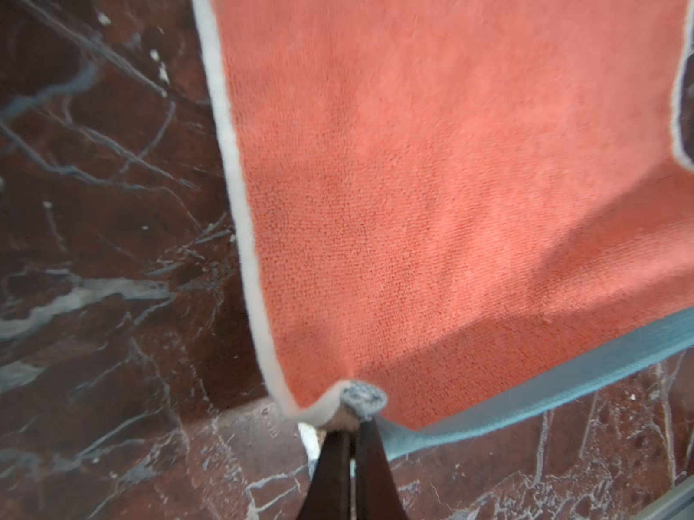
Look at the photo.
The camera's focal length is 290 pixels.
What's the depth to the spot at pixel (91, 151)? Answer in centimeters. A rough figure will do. About 10 centimeters.
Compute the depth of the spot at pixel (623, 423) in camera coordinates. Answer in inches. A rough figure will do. About 8 inches.
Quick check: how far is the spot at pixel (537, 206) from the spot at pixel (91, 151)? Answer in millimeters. About 186 millimeters.
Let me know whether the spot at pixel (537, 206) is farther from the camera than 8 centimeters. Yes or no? Yes.
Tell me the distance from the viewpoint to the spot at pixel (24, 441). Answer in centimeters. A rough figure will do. About 10 centimeters.
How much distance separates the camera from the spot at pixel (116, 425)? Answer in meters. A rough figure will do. About 0.11 meters.
